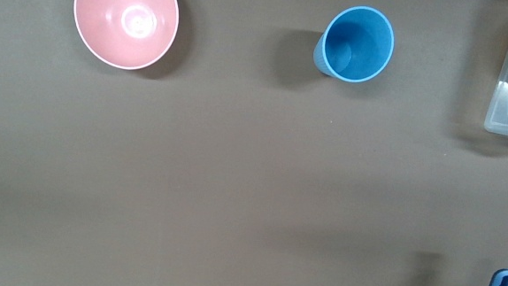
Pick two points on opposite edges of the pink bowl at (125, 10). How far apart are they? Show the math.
Actual size ≈ 13.2 cm
Edges: (75, 19), (178, 19)
Size in pixels = 178 − 75 = 103 px
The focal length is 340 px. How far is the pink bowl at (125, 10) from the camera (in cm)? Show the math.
Depth = focal length × actual size ÷ size in pixels = 340 × 13.2 ÷ 103 = 43.6 cm
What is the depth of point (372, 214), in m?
0.558
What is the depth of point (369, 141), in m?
0.527
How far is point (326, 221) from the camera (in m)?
0.562
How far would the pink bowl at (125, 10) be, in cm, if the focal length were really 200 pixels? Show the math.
Depth = focal length × actual size ÷ size in pixels = 200 × 13.2 ÷ 103 = 25.6 cm
